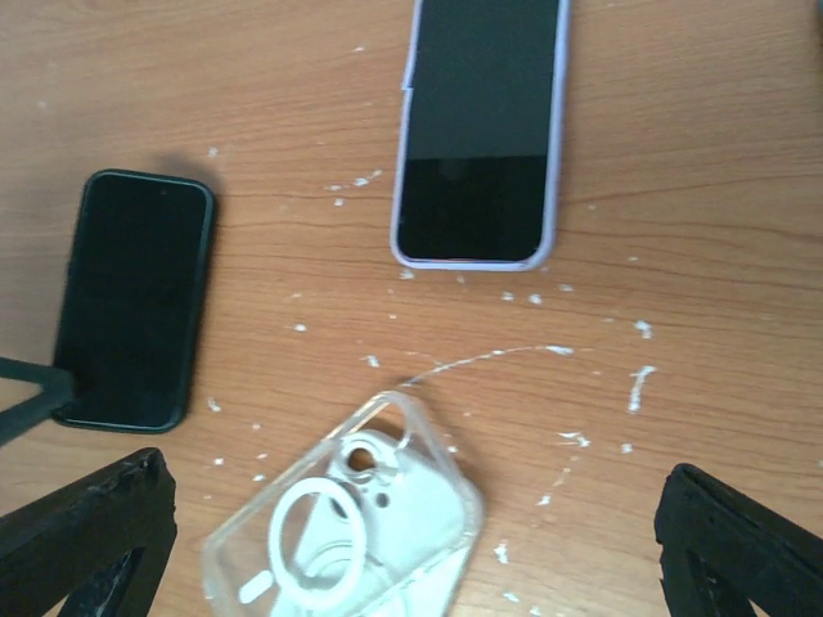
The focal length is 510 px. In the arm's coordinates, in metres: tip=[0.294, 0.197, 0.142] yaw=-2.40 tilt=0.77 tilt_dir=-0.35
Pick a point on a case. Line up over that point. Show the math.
Case: pixel (367, 530)
Going straight down, the gripper lands at: (547, 433)
Gap right in the image ≈ -0.078 m
Gap up in the image ≈ -0.044 m
Image right, in the arm's axes = (cos(yaw), sin(yaw)) = (cos(-2.40), sin(-2.40)) = (-0.737, -0.675)
Image up, in the arm's axes = (-sin(yaw), cos(yaw)) = (0.675, -0.737)
Move = gap right * image right + gap up * image up = -0.078 * (-0.737, -0.675) + (-0.044) * (0.675, -0.737) = (0.028, 0.085) m
New position = tip + move = (0.294, 0.197) + (0.028, 0.085) = (0.322, 0.282) m
Distance to move = sqrt(0.028^2 + 0.085^2) = 0.089 m
Lined up to begin with (within 0.02 m)? 0.089 >= 0.02, so no
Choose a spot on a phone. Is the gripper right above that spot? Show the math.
Phone: pixel (484, 84)
Going straight down, the gripper lands at: (547, 433)
Gap right in the image ≈ -0.018 m
Gap up in the image ≈ 0.160 m
Image right, in the arm's axes = (cos(yaw), sin(yaw)) = (cos(-2.40), sin(-2.40)) = (-0.737, -0.675)
Image up, in the arm's axes = (-sin(yaw), cos(yaw)) = (0.675, -0.737)
Move = gap right * image right + gap up * image up = -0.018 * (-0.737, -0.675) + 0.160 * (0.675, -0.737) = (0.121, -0.106) m
New position = tip + move = (0.294, 0.197) + (0.121, -0.106) = (0.415, 0.091) m
Distance to move = sqrt(0.121^2 + (-0.106)^2) = 0.161 m
Lined up (within 0.02 m)? 0.161 >= 0.02, so no
